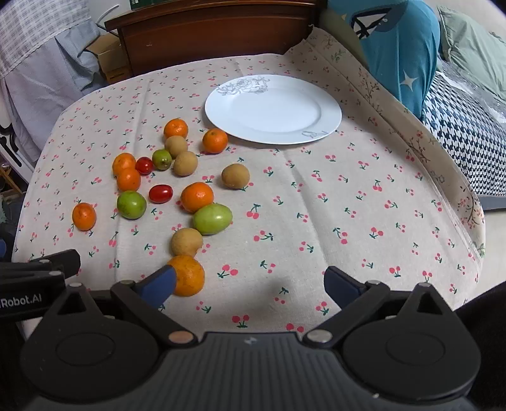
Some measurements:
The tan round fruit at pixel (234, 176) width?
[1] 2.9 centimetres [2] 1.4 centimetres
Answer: 1
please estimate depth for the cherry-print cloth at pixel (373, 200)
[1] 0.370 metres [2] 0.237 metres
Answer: 2
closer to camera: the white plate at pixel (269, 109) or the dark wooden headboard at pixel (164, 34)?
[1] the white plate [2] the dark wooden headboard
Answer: 1
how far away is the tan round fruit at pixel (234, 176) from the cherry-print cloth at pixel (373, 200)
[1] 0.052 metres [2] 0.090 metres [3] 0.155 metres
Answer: 3
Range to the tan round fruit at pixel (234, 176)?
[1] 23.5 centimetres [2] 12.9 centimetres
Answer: 1
